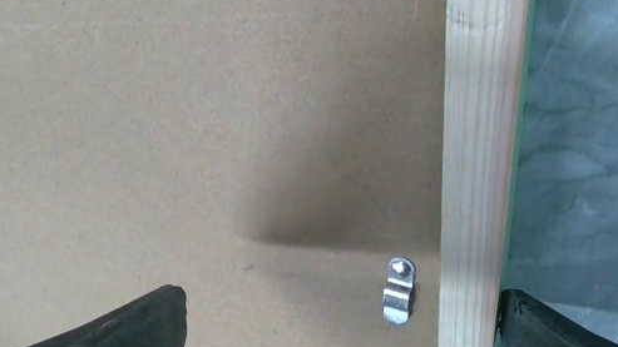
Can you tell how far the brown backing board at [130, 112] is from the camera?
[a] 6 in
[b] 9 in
a

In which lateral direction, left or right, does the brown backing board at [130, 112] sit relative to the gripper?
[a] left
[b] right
a

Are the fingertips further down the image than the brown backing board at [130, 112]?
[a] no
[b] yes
b

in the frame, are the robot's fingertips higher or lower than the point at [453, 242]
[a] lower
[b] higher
a

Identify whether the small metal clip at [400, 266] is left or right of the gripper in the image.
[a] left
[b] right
b

